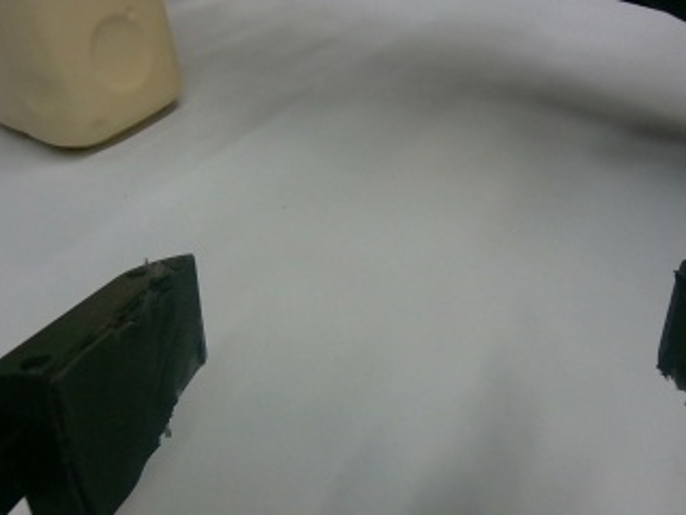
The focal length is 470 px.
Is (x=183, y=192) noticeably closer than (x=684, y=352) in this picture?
No

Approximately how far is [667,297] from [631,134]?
136 millimetres

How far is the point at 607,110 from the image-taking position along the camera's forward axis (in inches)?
11.49

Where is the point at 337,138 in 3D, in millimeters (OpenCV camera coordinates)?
(-2, -66, 261)

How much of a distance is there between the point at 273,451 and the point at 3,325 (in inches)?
4.29

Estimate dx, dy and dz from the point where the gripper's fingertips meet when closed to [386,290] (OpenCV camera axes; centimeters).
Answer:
(-0.3, 0.6, 7.5)

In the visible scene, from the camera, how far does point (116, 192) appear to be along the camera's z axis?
226 mm

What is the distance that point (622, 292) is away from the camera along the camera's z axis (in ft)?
0.61

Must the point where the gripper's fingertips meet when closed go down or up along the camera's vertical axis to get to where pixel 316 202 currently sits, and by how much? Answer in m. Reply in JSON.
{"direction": "up", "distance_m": 0.033}

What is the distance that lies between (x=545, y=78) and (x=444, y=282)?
216 mm

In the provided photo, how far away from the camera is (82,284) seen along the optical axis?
0.617 ft

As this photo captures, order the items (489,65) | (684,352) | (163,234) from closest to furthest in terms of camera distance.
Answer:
(684,352) < (163,234) < (489,65)

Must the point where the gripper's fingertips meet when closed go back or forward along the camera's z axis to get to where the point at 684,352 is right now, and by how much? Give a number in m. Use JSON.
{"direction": "back", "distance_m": 0.037}

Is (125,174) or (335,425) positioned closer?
(335,425)

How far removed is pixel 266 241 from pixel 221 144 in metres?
0.08

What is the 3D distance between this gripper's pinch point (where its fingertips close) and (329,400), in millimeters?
64

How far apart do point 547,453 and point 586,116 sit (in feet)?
0.75

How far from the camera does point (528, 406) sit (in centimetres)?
15.3

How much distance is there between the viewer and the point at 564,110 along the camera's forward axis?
11.42 inches

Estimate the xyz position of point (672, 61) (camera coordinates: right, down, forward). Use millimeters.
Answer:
(266, -159, 350)

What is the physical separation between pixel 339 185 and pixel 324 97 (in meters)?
0.09

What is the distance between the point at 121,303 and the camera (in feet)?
0.24

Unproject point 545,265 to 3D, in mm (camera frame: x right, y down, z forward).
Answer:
(89, 3, 197)

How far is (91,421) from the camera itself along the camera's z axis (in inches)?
2.54

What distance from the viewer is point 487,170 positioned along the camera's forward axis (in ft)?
0.80

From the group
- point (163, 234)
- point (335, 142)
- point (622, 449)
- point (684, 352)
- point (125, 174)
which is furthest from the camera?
point (335, 142)
